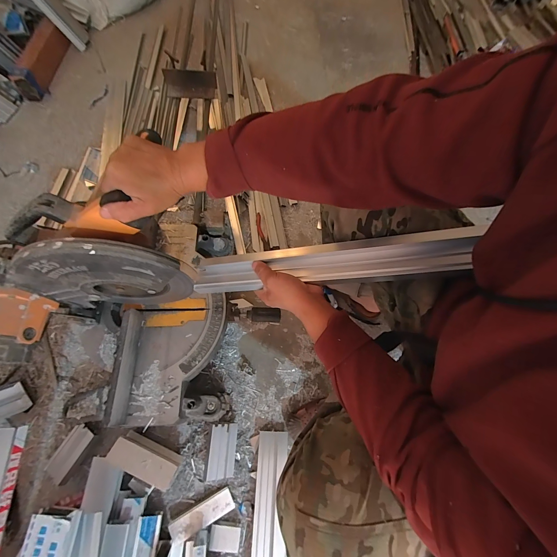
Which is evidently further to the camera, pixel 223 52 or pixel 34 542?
pixel 223 52

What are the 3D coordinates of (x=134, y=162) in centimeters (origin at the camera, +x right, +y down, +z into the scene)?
(-17.6, -14.2, 32.2)

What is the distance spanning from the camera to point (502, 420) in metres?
0.189

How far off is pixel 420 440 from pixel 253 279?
304 millimetres

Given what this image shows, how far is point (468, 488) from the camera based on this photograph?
19.9cm

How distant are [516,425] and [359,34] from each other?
1.739 metres

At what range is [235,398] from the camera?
680mm

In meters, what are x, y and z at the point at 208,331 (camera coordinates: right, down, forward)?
(-0.162, 0.123, 0.614)

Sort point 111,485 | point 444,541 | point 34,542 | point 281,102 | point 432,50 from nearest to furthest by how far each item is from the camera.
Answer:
point 444,541
point 34,542
point 111,485
point 281,102
point 432,50

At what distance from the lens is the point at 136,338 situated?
569 millimetres

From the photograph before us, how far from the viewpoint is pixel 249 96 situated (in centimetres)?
109.5

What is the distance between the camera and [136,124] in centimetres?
100.6

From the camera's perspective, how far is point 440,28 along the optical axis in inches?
51.83

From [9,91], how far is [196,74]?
28.65 inches

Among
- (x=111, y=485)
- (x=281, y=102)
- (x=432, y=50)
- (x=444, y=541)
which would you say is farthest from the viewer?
(x=432, y=50)

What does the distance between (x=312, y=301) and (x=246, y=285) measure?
0.126m

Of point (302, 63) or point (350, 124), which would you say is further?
point (302, 63)

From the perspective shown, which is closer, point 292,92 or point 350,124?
point 350,124

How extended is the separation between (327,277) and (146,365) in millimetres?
447

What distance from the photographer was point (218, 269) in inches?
18.76

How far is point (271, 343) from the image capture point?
74.4cm

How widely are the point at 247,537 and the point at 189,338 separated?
1.507 feet

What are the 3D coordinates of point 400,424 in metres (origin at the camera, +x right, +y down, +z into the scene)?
(0.132, 0.158, 0.284)
